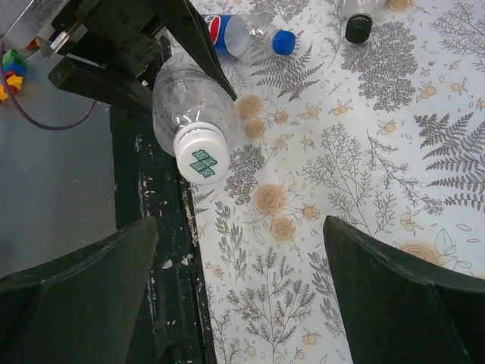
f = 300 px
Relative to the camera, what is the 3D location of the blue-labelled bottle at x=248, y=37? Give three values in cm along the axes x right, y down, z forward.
0.8, -21.3, 42.8

